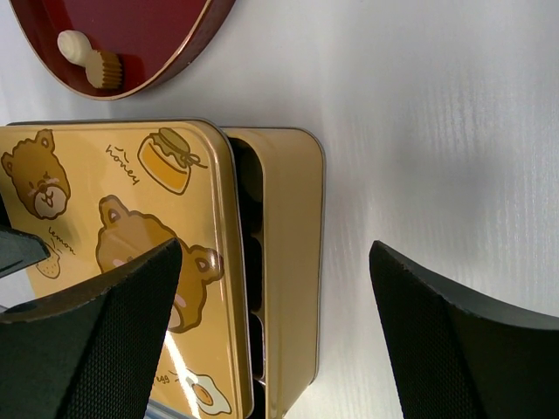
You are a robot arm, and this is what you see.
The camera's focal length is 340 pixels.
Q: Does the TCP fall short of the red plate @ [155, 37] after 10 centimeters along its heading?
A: Yes.
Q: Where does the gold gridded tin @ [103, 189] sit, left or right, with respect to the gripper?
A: Left.
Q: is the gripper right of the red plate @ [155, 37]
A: Yes.
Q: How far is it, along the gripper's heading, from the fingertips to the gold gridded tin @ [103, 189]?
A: 0.042 meters.
